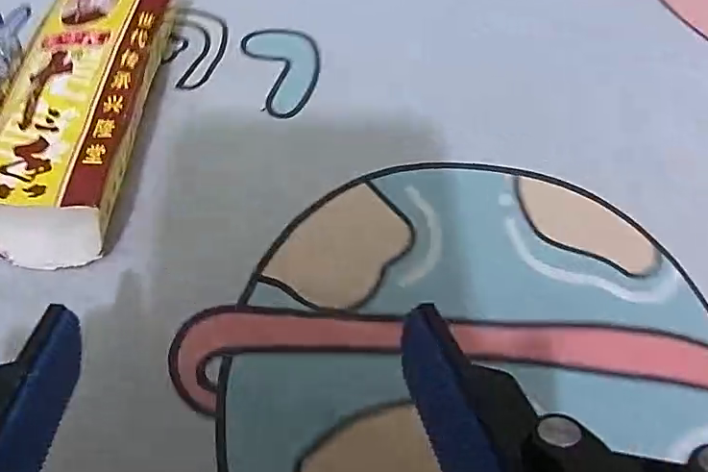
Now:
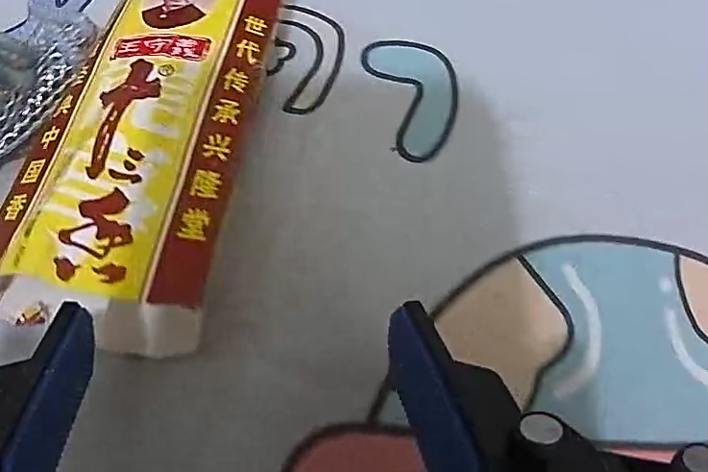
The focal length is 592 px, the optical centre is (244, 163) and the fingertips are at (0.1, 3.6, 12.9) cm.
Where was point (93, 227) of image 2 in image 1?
[23, 162]
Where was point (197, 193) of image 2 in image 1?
[97, 135]
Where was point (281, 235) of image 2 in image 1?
[171, 172]
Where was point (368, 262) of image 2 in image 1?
[240, 189]
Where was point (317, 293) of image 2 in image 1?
[198, 212]
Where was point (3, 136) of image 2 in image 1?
out of view
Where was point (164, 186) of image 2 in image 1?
[74, 132]
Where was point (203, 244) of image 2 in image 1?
[101, 166]
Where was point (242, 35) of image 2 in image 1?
[135, 26]
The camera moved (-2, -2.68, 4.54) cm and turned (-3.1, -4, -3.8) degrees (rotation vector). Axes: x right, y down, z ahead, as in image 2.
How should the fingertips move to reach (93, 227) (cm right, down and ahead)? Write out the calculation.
Match in image 1: (23, 162)
Lens distortion: small
Corrected for the turn = (23, 162) rotated by (3.1, 4, 3.8) degrees = (70, 117)
Disparity in y = 117 - 227 = -110 px
Pixels from centre = 117 - 163 = -46 px
Depth = (focal length · move down - pixels from centre · move ahead) / disparity = (592 · (-2.68) - (-46) · 4.54) / (-110) = (-1586.56 - (-208.84)) / (-110) = -1377.72 / (-110) = 12.5 cm
Right of the camera = (x - centre x) · depth / focal length = (93 - 244) · 12.5 / 592 = -3.2 cm
Down from the camera = (y - centre y) · depth / focal length = (227 - 163) · 12.5 / 592 = 1.4 cm
From the fingertips = (right, down, depth) - fingertips = (-3.2, 1.4, 12.5) - (0.1, 3.6, 12.9) = (-3.3, -2.2, -0.4) cm
Is that point where the fingertips would close? no
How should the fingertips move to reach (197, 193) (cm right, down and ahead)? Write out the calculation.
Match in image 1: (97, 135)
Lens distortion: small
Corrected for the turn = (97, 135) rotated by (3.1, 4, 3.8) degrees = (143, 95)
Disparity in y = 95 - 193 = -98 px
Pixels from centre = 95 - 163 = -68 px
Depth = (focal length · move down - pixels from centre · move ahead) / disparity = (592 · (-2.68) - (-68) · 4.54) / (-98) = (-1586.56 - (-308.72)) / (-98) = -1277.84 / (-98) = 13.0 cm
Right of the camera = (x - centre x) · depth / focal length = (197 - 244) · 13.0 / 592 = -1.0 cm
Down from the camera = (y - centre y) · depth / focal length = (193 - 163) · 13.0 / 592 = 0.7 cm
From the fingertips = (right, down, depth) - fingertips = (-1.0, 0.7, 13.0) - (0.1, 3.6, 12.9) = (-1.1, -2.9, 0.1) cm
Is that point where the fingertips would close? no
